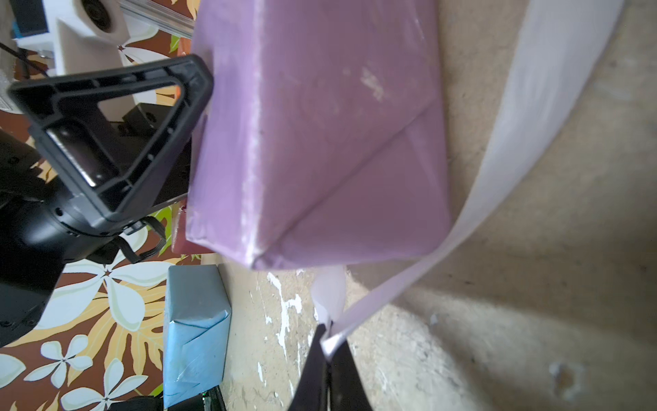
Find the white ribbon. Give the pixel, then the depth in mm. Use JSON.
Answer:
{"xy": [498, 178], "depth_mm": 78}

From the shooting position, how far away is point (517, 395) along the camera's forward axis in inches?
2.82

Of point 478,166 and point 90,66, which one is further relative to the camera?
point 90,66

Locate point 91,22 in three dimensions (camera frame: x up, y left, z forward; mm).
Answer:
(107, 149, 145)

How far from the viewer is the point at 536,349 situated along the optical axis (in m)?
0.07

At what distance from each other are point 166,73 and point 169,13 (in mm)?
701

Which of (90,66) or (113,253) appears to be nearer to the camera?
(90,66)

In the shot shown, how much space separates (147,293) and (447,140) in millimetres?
748

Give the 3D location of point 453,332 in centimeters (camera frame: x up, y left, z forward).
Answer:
(-4.5, -4.8, 8.8)

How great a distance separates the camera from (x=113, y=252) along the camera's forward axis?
0.711 ft

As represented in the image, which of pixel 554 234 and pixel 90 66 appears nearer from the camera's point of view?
pixel 554 234

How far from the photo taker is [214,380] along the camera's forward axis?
0.36 m

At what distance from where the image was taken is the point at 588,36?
62mm

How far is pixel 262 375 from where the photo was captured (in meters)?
0.24

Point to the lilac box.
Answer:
(320,142)

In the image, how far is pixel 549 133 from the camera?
0.07 meters

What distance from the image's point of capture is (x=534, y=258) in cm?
7.0

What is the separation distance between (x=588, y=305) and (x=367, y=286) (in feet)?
0.27

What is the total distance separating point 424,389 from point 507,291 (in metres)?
0.05
